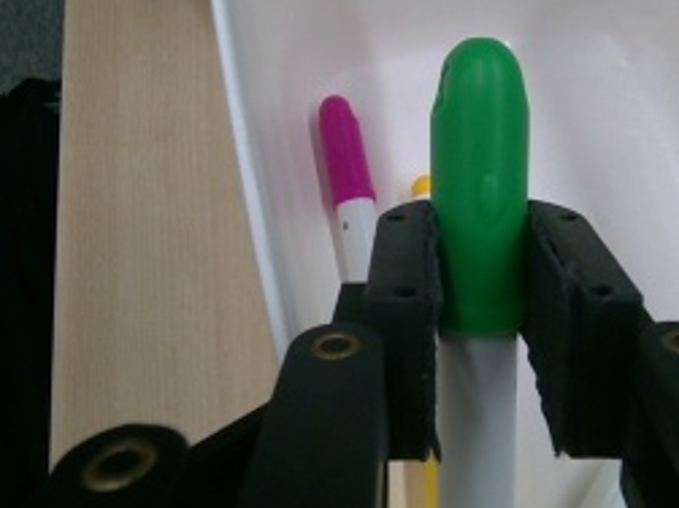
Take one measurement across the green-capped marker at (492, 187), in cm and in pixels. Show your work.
True size: about 1.6 cm
Edges: (434, 187), (526, 187)
Size in pixels = 526 - 434 = 92 px
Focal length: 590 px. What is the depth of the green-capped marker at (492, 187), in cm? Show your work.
Depth = focal length * true size / size in pixels = 590 * 1.6 / 92 = 10.3 cm
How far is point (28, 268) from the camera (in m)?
0.275
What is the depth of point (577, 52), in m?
0.267
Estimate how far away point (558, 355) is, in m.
0.079
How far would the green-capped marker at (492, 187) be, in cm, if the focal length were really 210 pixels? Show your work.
Depth = focal length * true size / size in pixels = 210 * 1.6 / 92 = 3.7 cm
